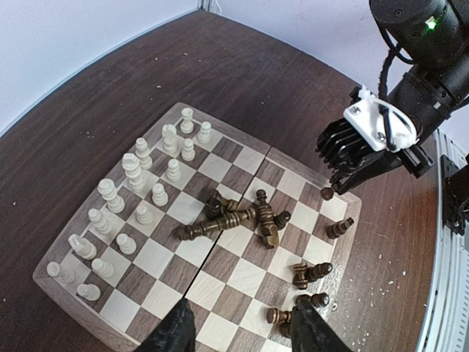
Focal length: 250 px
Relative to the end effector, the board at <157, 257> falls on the left.
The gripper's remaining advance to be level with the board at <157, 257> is 11 cm.
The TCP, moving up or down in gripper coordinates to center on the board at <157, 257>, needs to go 7 cm down.
